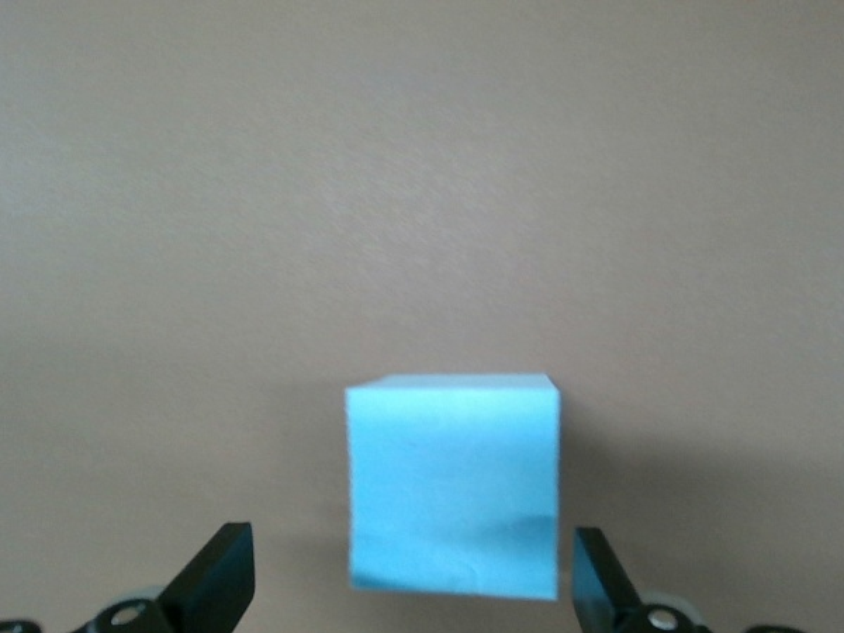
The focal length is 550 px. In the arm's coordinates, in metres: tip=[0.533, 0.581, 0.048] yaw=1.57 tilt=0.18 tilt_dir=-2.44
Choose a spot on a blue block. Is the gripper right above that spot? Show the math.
Blue block: pixel (455, 453)
Spot straight below the gripper: (417, 537)
Gap right in the image ≈ 0.013 m
Gap up in the image ≈ 0.027 m
Image right, in the arm's axes = (cos(yaw), sin(yaw)) = (cos(1.57), sin(1.57)) = (0.001, 1.000)
Image up, in the arm's axes = (-sin(yaw), cos(yaw)) = (-1.000, 0.001)
Move = gap right · image right + gap up · image up = 0.013 · (0.001, 1.000) + 0.027 · (-1.000, 0.001) = (-0.027, 0.013) m
New position = tip + move = (0.533, 0.581) + (-0.027, 0.013) = (0.506, 0.594) m
Length of the move = √((-0.027)² + 0.013²) = 0.030 m
Lined up (within 0.02 m)? 0.030 ≥ 0.02, so no
